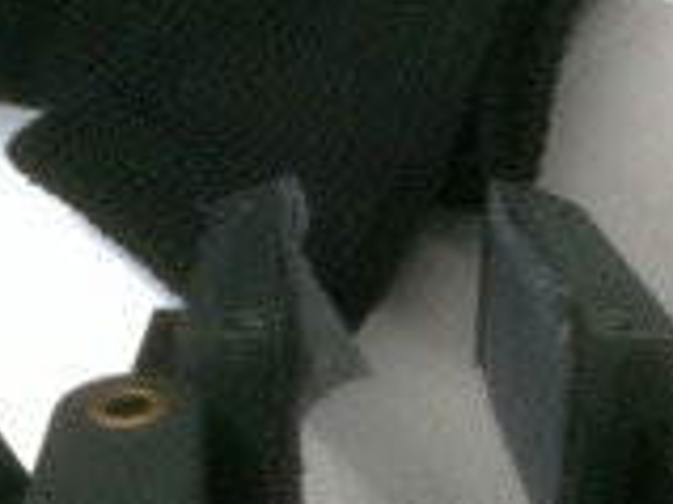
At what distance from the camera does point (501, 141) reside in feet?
0.382

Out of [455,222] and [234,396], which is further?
[455,222]

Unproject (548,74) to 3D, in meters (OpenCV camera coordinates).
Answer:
(0.028, -0.024, 0.121)

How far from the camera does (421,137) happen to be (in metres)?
0.117

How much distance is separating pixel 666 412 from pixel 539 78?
0.060m

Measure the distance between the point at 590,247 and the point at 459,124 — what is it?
1.34 inches

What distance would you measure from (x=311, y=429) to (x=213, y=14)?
0.069 metres

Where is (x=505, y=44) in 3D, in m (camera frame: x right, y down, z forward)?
(0.022, -0.027, 0.118)

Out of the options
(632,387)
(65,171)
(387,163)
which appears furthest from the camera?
(65,171)

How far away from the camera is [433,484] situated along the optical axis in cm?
13.0

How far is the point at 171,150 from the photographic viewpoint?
14.1cm

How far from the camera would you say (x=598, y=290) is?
0.078 m

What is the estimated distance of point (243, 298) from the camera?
7.8 cm

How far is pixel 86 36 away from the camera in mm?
170

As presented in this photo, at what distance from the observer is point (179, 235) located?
132 millimetres

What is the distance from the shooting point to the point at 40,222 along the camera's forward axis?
174 millimetres

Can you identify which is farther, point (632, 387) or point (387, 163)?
point (387, 163)

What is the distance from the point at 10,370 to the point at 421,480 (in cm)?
8.3

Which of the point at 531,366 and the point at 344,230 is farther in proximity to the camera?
the point at 344,230

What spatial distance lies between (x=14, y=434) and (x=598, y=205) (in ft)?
0.361

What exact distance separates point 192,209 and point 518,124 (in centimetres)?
4.8

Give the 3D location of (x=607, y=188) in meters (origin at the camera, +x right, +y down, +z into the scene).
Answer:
(0.037, -0.009, 0.127)

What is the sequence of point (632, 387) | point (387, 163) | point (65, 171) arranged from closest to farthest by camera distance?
point (632, 387) < point (387, 163) < point (65, 171)
